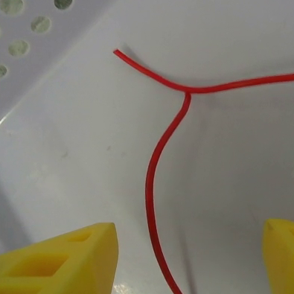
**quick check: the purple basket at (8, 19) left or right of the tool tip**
left

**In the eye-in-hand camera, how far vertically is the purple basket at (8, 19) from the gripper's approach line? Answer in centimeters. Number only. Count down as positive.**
-6.0

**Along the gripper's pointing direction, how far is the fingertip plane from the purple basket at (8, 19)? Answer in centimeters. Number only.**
6.0

